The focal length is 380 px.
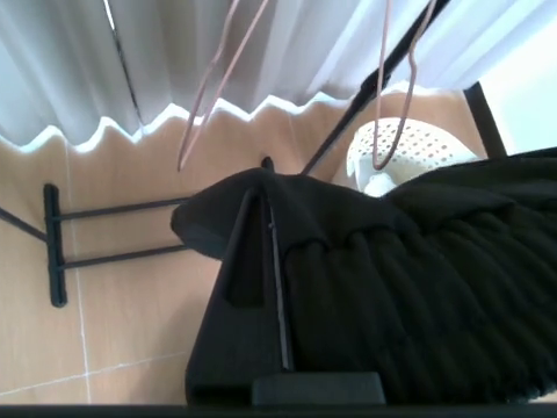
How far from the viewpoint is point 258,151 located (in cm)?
142.2

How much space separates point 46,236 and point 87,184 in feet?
0.734

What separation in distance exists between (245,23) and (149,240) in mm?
731

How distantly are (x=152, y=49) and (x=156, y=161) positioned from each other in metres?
0.437

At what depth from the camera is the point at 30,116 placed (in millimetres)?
1134

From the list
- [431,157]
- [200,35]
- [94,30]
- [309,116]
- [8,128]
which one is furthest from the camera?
[309,116]

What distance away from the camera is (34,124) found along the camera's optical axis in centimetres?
118.5

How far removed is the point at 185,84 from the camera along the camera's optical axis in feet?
3.827

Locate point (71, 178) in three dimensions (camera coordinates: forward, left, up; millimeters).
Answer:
(1250, 699, 104)

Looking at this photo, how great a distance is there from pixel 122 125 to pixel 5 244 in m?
0.525

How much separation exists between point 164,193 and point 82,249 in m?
0.317

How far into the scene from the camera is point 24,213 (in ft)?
3.897

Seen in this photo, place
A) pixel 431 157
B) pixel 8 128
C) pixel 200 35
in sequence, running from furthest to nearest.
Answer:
pixel 431 157 → pixel 8 128 → pixel 200 35

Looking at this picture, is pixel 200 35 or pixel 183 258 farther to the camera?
pixel 183 258

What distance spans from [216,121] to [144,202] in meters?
0.406

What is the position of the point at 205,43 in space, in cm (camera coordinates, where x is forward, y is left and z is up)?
(99.7, 19.2, 43.8)

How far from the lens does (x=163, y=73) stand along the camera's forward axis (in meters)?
1.119

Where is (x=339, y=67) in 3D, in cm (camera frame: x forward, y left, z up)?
(135.9, -21.4, 49.9)

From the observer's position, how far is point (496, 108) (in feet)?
5.225

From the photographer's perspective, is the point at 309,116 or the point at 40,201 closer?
the point at 40,201

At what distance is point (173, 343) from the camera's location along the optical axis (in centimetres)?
117.8

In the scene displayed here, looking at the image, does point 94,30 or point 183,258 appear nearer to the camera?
point 94,30

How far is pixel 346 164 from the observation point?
3.785ft
